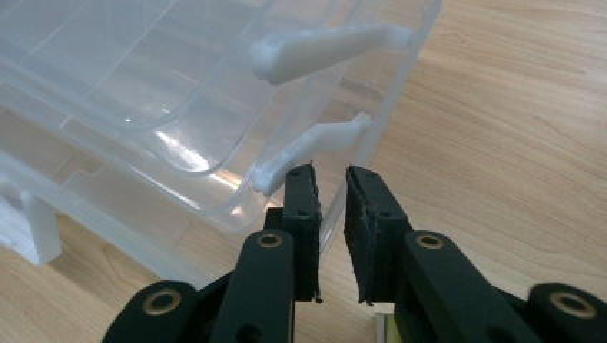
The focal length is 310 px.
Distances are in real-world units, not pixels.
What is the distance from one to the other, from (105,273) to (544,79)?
355 millimetres

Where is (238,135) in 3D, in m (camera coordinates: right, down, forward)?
(-0.049, -0.028, 0.238)

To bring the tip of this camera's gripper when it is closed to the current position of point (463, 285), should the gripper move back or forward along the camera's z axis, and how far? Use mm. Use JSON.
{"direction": "back", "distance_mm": 57}

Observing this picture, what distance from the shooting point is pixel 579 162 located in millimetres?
213

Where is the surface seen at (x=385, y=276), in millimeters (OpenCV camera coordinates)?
(21, 26, 77)

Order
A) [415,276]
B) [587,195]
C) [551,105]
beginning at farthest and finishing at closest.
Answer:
[551,105], [587,195], [415,276]

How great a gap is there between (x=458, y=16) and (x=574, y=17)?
0.10 meters

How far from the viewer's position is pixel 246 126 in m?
0.24

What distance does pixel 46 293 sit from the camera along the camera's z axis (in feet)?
0.67

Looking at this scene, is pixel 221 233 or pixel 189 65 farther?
pixel 189 65

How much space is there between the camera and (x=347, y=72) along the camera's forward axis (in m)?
0.26

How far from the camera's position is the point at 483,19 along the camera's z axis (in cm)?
27.7

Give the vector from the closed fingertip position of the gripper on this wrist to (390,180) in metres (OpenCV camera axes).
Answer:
(0.052, 0.000, 0.106)

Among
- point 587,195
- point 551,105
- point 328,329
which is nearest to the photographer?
point 328,329

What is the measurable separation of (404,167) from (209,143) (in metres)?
0.14

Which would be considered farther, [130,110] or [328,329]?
[130,110]

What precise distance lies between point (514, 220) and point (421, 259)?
178 millimetres

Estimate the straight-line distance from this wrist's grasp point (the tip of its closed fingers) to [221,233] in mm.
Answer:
123

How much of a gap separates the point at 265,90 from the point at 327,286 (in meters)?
0.16

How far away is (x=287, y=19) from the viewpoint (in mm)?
295

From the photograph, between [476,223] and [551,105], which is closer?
[476,223]

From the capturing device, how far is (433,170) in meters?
0.22

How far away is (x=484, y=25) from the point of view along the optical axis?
0.899ft

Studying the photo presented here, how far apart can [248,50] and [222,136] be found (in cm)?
8.8

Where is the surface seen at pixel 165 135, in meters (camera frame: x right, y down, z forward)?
(-0.107, -0.028, 0.241)

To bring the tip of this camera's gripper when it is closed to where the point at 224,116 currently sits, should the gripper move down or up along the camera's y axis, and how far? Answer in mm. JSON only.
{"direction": "up", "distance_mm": 50}

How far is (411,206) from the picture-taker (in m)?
0.21
